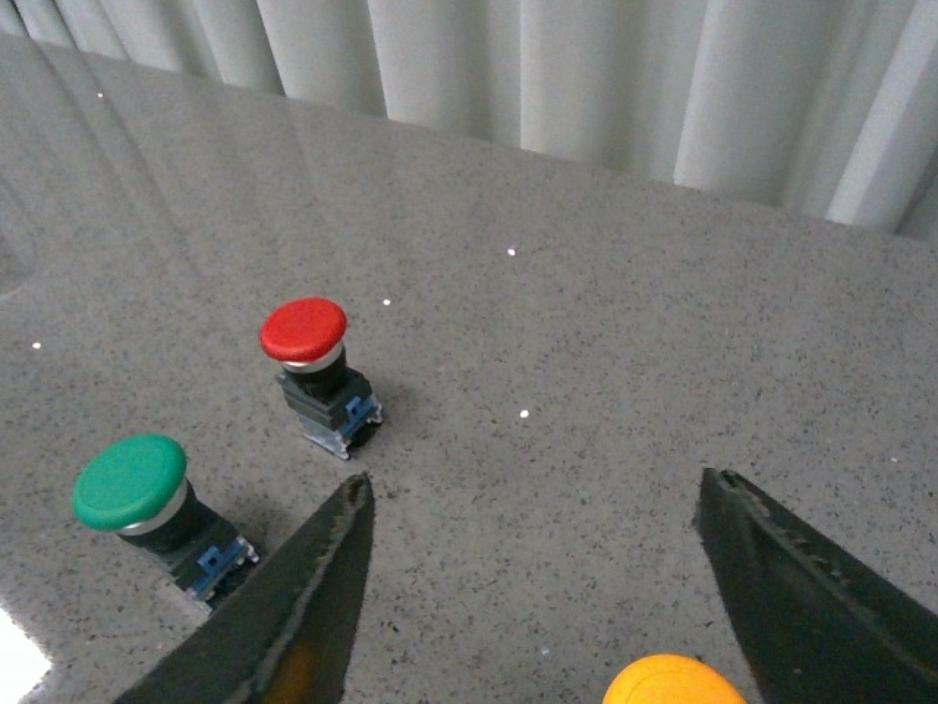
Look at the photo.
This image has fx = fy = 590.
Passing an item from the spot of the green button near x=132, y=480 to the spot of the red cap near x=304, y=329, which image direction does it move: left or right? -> right
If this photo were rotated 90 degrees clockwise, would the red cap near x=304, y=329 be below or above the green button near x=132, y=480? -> below
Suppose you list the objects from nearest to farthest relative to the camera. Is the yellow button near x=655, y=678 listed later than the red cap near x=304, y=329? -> no
